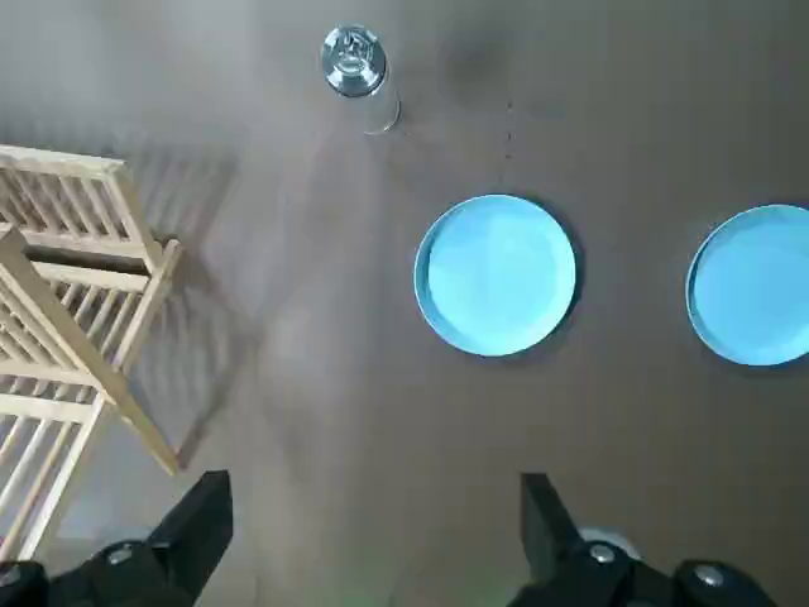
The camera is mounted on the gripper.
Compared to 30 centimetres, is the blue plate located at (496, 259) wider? no
